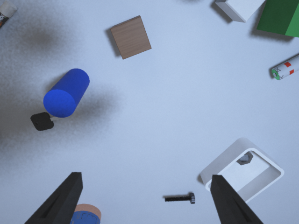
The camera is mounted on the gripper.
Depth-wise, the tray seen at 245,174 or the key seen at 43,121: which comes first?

The key, by the look of it.

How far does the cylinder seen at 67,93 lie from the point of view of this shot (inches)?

It's about 8.2 in away.

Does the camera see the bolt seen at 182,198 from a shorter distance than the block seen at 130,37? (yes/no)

No.

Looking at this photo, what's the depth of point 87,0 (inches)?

Looks like 9.5 in.

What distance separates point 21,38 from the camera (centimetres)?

That's 25.5 cm.

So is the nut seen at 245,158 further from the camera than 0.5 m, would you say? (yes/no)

No.

